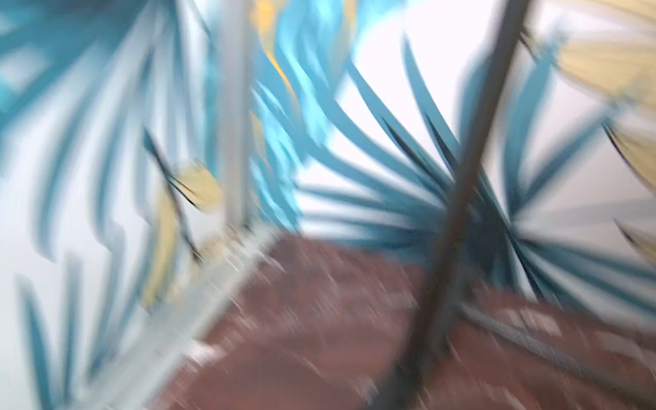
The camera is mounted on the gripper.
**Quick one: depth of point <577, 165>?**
It's 45.0 centimeters away.

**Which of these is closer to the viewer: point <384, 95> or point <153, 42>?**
Point <153, 42> is nearer.

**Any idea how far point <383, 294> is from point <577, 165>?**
Just about 21.6 centimeters.

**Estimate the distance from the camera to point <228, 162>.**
Estimated at 52.8 centimeters.

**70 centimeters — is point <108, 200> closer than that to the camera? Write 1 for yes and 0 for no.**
1

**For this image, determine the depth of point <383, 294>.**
45.4 centimeters.

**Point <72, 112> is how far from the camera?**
Its depth is about 30.0 centimeters.

